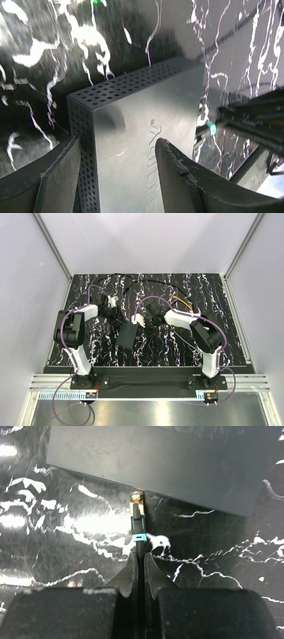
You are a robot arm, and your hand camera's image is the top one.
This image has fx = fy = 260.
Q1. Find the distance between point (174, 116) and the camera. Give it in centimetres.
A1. 18.4 cm

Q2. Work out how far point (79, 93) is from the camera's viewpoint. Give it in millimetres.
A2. 141 mm

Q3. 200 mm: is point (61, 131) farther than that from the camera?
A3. No

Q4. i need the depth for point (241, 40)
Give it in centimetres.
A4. 27.4 cm

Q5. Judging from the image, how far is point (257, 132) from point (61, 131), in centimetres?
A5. 16.6 cm

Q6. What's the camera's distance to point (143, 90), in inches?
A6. 5.9 in

